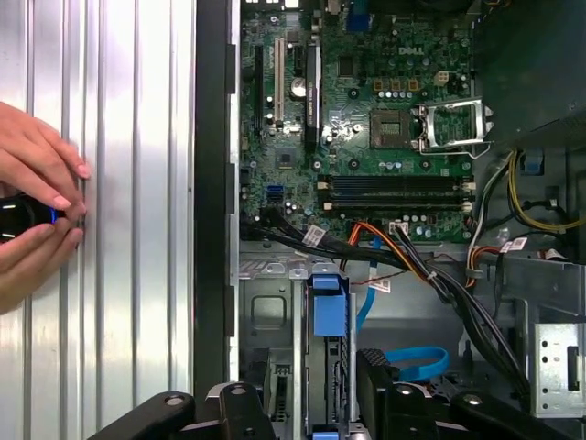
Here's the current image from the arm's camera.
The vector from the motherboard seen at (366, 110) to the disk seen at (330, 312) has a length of 23.5 centimetres.
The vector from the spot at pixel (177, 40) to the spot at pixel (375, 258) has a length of 32.0 centimetres.
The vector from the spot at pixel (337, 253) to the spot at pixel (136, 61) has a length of 30.7 centimetres.
